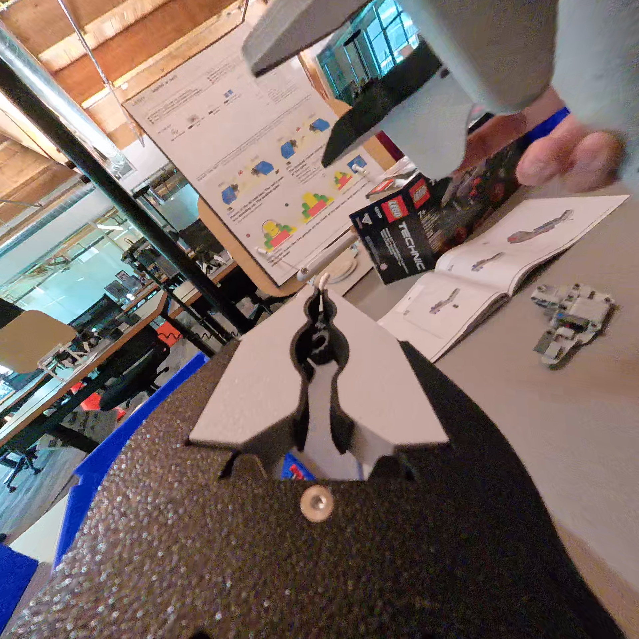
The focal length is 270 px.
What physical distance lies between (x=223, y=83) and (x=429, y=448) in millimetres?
656

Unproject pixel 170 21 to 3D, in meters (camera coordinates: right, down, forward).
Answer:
(-2.215, -4.438, 3.997)

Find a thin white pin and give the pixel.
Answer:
(323, 281)

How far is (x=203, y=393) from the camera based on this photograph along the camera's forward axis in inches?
3.02

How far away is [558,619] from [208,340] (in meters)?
2.919

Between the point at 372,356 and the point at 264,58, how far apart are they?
92mm

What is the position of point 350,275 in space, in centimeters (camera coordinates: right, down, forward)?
(6.7, -9.6, 58.4)

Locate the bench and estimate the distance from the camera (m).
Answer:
(518,432), 0.214 m

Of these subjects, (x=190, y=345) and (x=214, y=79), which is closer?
(x=214, y=79)

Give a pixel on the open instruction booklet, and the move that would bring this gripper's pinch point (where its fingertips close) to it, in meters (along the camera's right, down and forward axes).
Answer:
[501, 255], offset (0.235, -0.068, 0.193)

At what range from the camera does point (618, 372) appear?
206mm

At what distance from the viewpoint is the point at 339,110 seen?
0.491 meters

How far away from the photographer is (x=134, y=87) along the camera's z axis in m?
4.779

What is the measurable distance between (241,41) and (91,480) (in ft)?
2.483

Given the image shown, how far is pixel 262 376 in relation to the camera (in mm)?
82

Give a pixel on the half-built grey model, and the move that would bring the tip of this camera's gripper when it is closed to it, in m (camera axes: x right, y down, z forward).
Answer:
(570, 319), offset (0.223, 0.015, 0.086)

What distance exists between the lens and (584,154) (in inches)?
4.03

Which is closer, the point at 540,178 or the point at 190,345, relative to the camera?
the point at 540,178

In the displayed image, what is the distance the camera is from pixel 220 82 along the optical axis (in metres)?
0.487

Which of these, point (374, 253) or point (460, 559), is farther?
point (374, 253)

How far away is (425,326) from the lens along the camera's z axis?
349 mm
